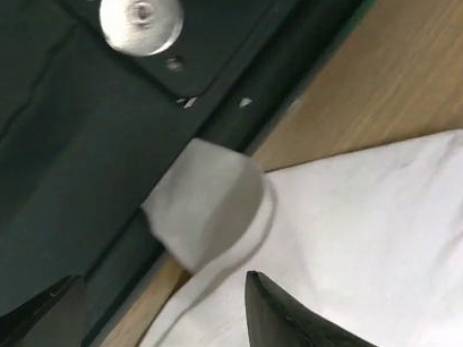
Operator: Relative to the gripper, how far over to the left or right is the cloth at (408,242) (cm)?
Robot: 11.1 centimeters to the right
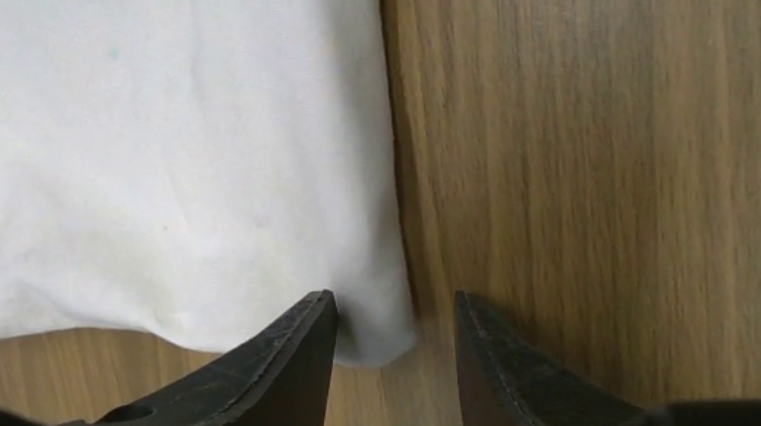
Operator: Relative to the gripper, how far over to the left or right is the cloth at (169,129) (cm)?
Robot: 6.7 centimeters to the left
